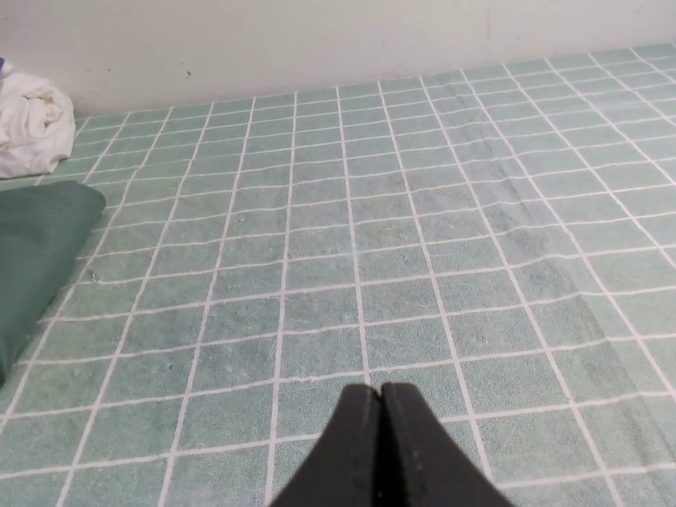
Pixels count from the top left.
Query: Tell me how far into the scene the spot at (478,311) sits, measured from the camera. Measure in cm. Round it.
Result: 37 cm, roughly.
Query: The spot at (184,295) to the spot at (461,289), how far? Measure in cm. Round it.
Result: It comes to 18 cm.
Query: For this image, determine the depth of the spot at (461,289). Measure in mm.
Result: I'd say 395 mm.
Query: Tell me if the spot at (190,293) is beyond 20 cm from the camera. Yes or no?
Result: Yes.
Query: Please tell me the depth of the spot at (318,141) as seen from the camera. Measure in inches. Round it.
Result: Roughly 25 in.
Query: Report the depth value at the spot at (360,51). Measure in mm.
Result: The spot at (360,51) sits about 740 mm away.
